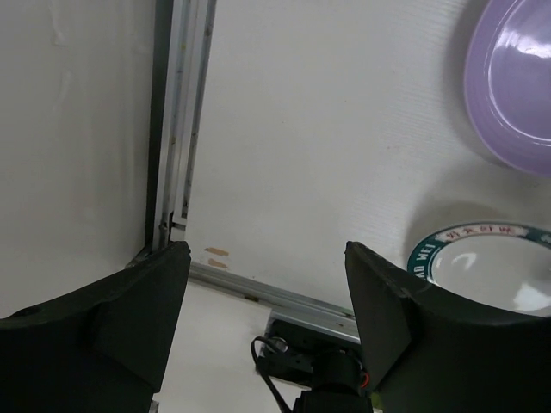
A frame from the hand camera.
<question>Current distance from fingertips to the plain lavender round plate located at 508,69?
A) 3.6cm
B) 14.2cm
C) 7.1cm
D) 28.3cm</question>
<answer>D</answer>
